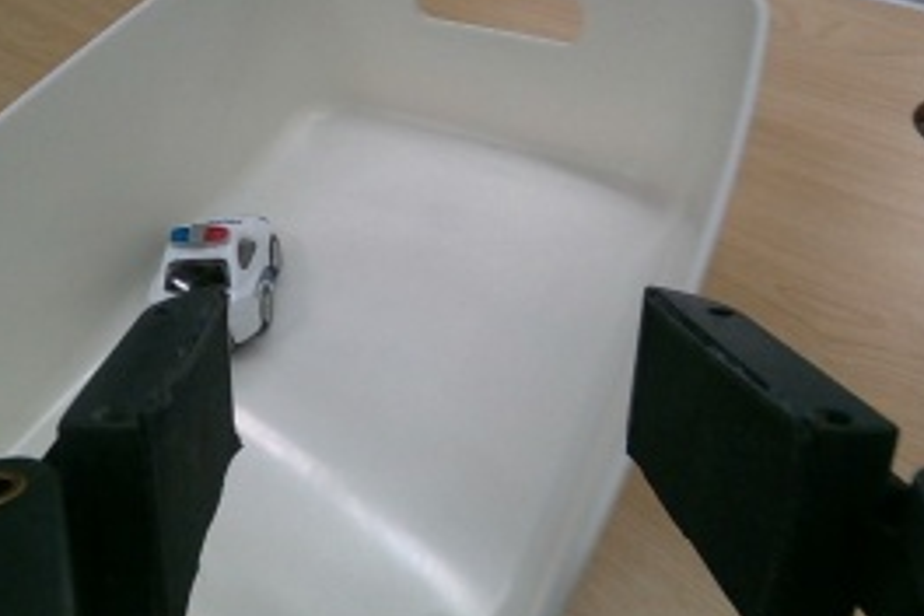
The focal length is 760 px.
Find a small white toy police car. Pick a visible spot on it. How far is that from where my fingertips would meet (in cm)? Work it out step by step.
Where the fingertips would meet: at (426, 358), depth ≈ 11.2 cm
Small white toy police car: at (222, 250), depth ≈ 28.0 cm
Ahead = object depth − fingertip depth = 28.0 − 11.2 = 16.8 cm
Right of the fingertips ≈ -6.1 cm
Down from the fingertips ≈ -2.8 cm
Total distance = √(ahead² + right² + down²) = √(16.8² + (-6.1)² + (-2.8)²) = 18.1 cm
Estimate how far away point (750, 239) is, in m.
0.29
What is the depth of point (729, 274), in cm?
28.5
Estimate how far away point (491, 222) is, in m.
0.31
